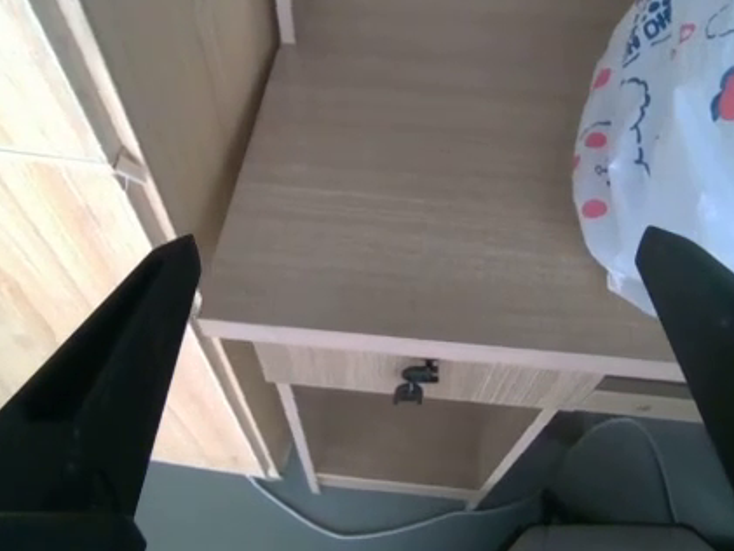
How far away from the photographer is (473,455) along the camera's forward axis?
978mm

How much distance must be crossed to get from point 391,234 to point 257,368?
34.8 cm

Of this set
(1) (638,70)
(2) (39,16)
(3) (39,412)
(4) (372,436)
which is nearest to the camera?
(3) (39,412)

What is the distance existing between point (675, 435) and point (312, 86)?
994 mm

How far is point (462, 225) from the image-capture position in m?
0.477

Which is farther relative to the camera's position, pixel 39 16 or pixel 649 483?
pixel 649 483

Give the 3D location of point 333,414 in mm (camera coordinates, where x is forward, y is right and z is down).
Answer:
(1001, -58, 242)

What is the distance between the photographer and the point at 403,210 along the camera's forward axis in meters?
0.484

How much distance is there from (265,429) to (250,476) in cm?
25.7

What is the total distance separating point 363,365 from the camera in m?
0.493

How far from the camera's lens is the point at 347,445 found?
0.978m

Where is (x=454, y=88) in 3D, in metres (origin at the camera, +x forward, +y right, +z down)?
(0.575, 0.087, -0.187)

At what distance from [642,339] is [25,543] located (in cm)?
43.3

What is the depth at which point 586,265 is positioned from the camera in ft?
1.505

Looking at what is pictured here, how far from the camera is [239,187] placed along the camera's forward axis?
1.615 ft

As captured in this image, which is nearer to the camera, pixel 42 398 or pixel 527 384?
pixel 42 398

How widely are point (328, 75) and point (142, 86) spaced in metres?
0.260

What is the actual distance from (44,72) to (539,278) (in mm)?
357

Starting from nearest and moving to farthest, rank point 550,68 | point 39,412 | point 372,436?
point 39,412 → point 550,68 → point 372,436

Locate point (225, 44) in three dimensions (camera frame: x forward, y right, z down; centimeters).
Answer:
(47.7, -11.7, -19.2)

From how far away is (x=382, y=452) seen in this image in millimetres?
977

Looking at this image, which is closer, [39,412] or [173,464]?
[39,412]

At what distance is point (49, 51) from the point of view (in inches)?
11.24
